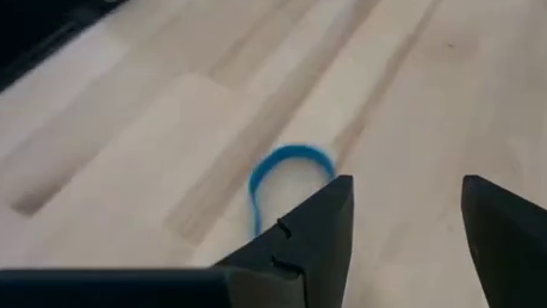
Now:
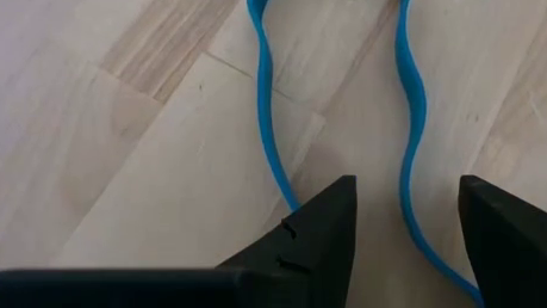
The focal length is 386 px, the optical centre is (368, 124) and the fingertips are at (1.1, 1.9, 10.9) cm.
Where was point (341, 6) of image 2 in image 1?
[300, 188]
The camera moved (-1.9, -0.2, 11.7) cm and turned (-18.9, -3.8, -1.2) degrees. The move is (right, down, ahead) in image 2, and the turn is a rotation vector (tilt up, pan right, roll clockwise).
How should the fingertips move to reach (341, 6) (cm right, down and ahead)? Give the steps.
Match in image 1: (300, 188)
Lens distortion: small
With the camera's turn undone = (300, 188) rotated by (18.9, 3.8, 1.2) degrees = (326, 58)
Shift in y = 58 - 6 = 52 px
Pixels from centre = 58 - 124 = -66 px
Depth = (focal length * move down - pixels from centre * move ahead) / shift = (386 * (-0.2) - (-66) * 11.7) / 52 = (-77.2 - (-772.2)) / 52 = 695 / 52 = 13.4 cm
Right of the camera = (x - centre x) * depth / focal length = (341 - 368) * 13.4 / 386 = -0.9 cm
Down from the camera = (y - centre y) * depth / focal length = (6 - 124) * 13.4 / 386 = -4.1 cm
From the fingertips = (right, down, depth) - fingertips = (-0.9, -4.1, 13.4) - (1.1, 1.9, 10.9) = (-2.0, -6.0, 2.5) cm
Between the fingers? no
